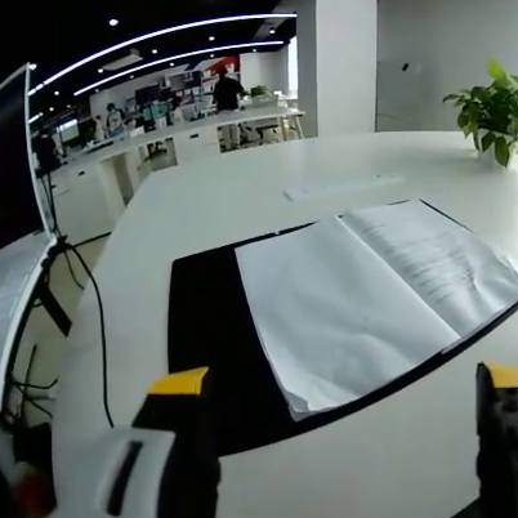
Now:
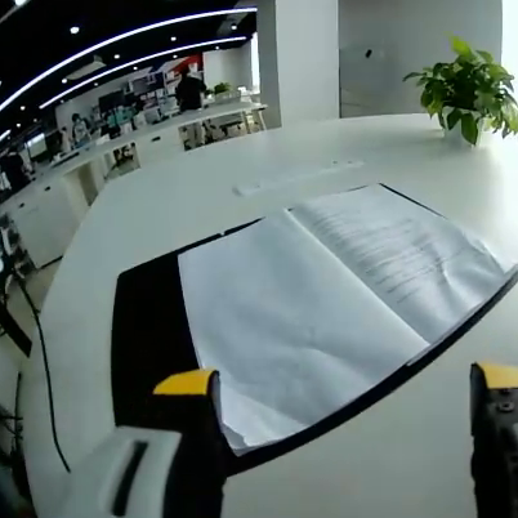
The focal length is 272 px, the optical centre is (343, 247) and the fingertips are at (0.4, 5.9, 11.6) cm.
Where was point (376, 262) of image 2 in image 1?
[418, 268]
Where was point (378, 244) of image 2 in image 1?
[419, 252]
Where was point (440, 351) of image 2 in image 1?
[468, 344]
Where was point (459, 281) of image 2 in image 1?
[486, 289]
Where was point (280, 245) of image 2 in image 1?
[333, 246]
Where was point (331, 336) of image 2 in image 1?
[381, 325]
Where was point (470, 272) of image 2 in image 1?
[496, 282]
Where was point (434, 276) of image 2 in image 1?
[466, 283]
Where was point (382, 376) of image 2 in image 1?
[421, 360]
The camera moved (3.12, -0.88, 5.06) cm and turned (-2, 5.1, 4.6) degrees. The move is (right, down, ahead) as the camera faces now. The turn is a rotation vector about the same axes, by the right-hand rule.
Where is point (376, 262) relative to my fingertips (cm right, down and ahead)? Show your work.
Same point in image 1: (418, 268)
Lens distortion: too large to triangulate
Depth ≈ 31.1 cm
Right of the camera = (x - centre x) × depth / focal length = (376 - 343) × 31.1 / 272 = 3.8 cm
Down from the camera = (y - centre y) × depth / focal length = (262 - 247) × 31.1 / 272 = 1.7 cm
From the fingertips = (right, down, depth) - fingertips = (3.8, 1.7, 31.1) - (0.4, 5.9, 11.6) = (3.4, -4.2, 19.5) cm
Would the fingertips close on that exact spot? no
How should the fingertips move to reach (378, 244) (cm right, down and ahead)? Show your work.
Same point in image 1: (419, 252)
Lens distortion: too large to triangulate
Depth ≈ 33.8 cm
Right of the camera = (x - centre x) × depth / focal length = (378 - 343) × 33.8 / 272 = 4.3 cm
Down from the camera = (y - centre y) × depth / focal length = (244 - 247) × 33.8 / 272 = -0.4 cm
From the fingertips = (right, down, depth) - fingertips = (4.3, -0.4, 33.8) - (0.4, 5.9, 11.6) = (3.9, -6.3, 22.2) cm
Would the fingertips close on that exact spot? no
